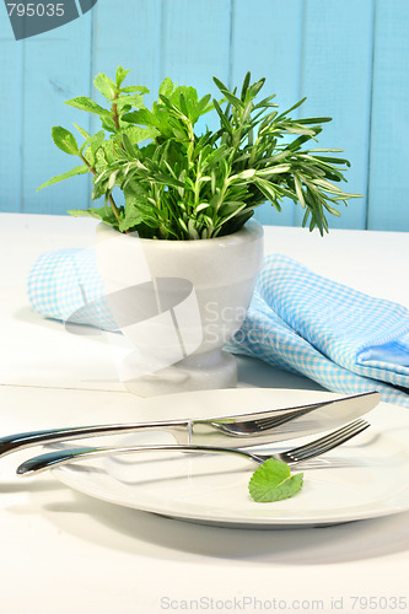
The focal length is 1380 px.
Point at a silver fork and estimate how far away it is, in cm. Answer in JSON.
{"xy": [251, 456], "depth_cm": 74.3}
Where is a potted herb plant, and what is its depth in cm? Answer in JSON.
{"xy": [195, 206], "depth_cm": 84.9}
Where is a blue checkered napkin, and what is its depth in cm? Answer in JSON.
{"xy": [69, 289], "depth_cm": 104.7}
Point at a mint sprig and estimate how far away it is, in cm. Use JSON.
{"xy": [274, 481], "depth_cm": 72.1}
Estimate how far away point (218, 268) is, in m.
0.86
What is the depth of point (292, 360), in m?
0.91
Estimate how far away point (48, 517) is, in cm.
71.9
